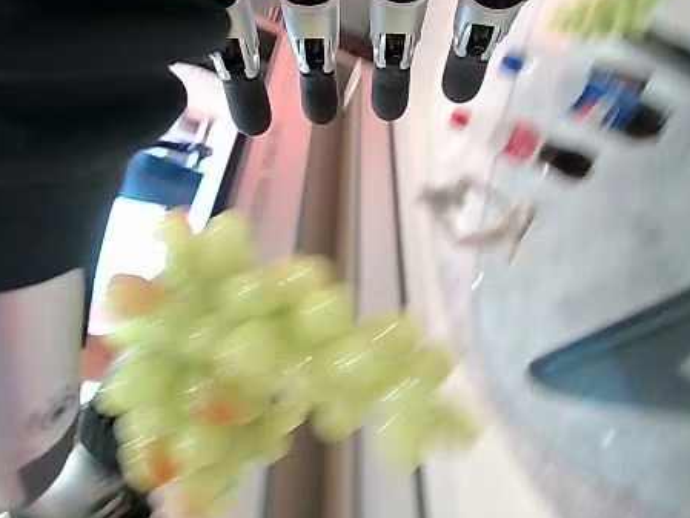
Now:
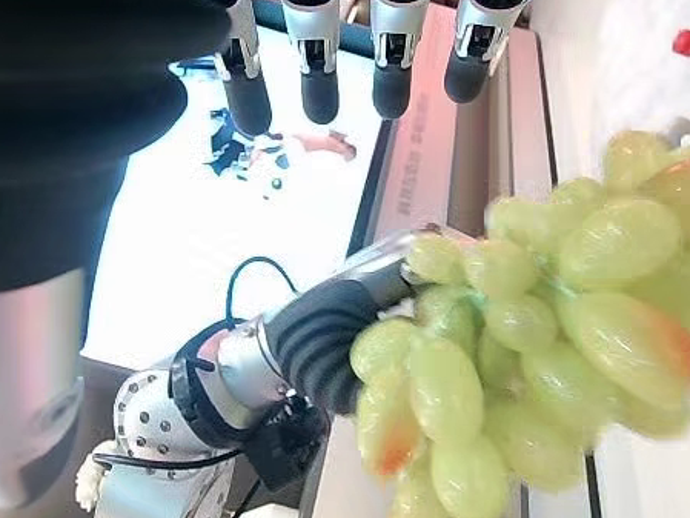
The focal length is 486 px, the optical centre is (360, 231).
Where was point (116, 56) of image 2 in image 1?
on the gripper
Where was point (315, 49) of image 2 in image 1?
on the gripper
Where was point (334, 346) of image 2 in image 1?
hidden
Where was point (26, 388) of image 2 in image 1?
on the gripper
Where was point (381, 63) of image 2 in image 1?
on the gripper
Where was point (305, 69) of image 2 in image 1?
on the gripper
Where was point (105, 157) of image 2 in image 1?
on the gripper
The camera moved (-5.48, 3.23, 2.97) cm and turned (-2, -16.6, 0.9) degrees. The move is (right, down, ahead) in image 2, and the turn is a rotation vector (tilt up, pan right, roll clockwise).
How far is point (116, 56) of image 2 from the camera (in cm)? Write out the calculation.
Match in image 1: it moves with the camera, so can't triangulate
Depth by eye ≈ 4.8 cm
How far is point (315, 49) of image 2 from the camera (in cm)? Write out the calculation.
Match in image 1: it moves with the camera, so can't triangulate
Depth by eye ≈ 16.3 cm
